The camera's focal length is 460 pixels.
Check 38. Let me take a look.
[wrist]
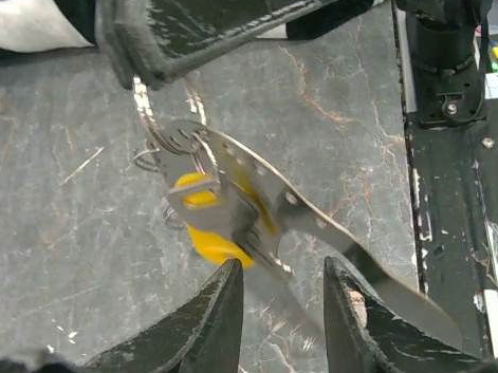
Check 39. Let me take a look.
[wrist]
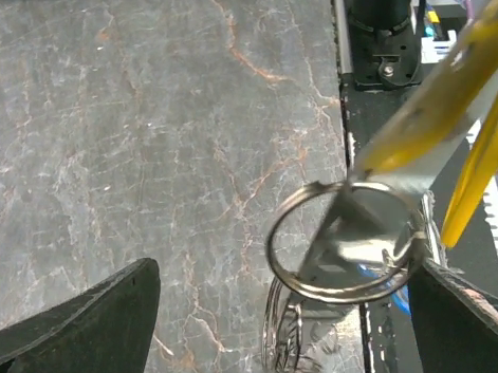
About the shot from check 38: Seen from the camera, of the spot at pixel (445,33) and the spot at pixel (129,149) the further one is the spot at pixel (129,149).
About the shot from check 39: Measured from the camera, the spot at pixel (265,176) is 43 centimeters away.
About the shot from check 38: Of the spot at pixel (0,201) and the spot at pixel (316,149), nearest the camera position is the spot at pixel (316,149).
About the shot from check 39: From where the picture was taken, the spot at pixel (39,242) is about 42 centimeters away.
